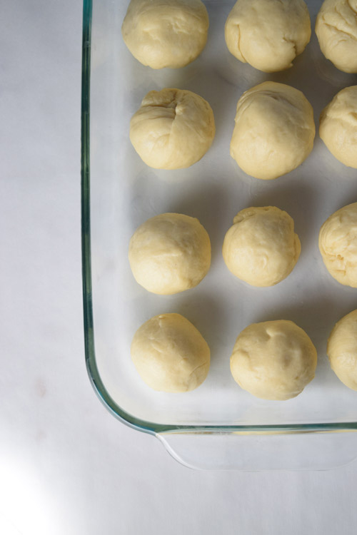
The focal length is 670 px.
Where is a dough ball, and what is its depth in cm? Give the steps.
Location: (272, 130)
Opposite edges: (260, 177), (283, 83)
Size in the image = sqrt((283 - 260)^2 + (177 - 83)^2) = 97 px
Real size: about 5.6 cm
Distance from the camera = focal length * real size / size in the image = 670 * 5.6 / 97 = 38.7 cm
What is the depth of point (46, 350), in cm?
43.9
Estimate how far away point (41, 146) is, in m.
0.442
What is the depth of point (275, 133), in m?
0.380
